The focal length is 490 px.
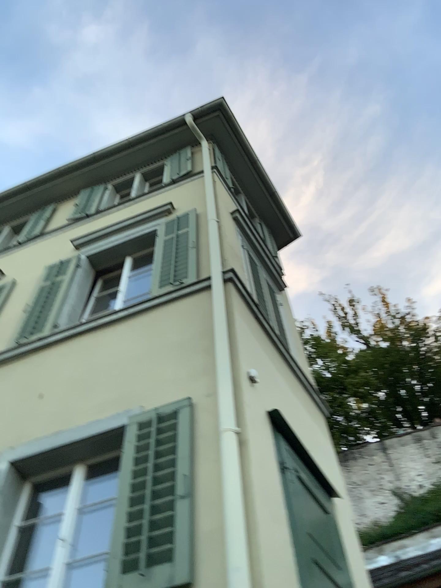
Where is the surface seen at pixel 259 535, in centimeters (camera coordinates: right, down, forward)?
(19, 118, 236)

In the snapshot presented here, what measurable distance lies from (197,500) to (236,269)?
2.46m

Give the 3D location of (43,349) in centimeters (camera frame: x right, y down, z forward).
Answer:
(-165, 57, 462)

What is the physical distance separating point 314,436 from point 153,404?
1.90 metres

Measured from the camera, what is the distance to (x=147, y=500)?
269 cm

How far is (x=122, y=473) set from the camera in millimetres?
2965

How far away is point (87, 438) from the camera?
3.45 m

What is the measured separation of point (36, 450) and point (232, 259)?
2378mm

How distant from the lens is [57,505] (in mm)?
3719

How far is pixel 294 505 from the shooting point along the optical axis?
3064 millimetres

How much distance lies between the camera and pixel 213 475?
8.95 ft

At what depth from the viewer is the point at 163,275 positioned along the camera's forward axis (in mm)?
4898

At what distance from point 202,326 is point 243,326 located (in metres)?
0.34

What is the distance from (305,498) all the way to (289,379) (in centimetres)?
149

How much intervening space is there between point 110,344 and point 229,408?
1.65m

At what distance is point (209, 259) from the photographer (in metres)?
4.54

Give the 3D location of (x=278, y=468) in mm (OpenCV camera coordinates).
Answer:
(375, 1157, 3154)

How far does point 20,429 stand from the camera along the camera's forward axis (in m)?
3.81
